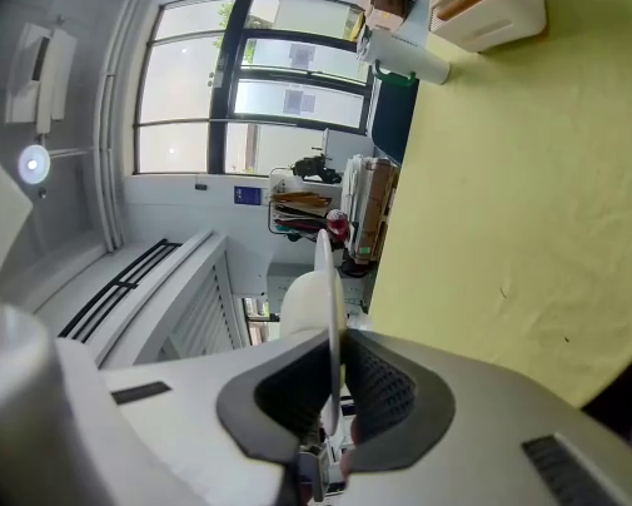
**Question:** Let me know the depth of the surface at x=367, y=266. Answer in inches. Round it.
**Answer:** 94 in

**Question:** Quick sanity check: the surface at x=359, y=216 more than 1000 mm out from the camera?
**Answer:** Yep

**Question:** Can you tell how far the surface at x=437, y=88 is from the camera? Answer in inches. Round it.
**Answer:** 13 in

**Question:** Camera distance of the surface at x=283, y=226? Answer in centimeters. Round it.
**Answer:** 288 cm

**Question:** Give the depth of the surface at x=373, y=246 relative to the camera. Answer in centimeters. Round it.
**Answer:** 222 cm

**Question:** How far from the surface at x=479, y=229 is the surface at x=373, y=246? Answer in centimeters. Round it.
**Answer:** 198 cm

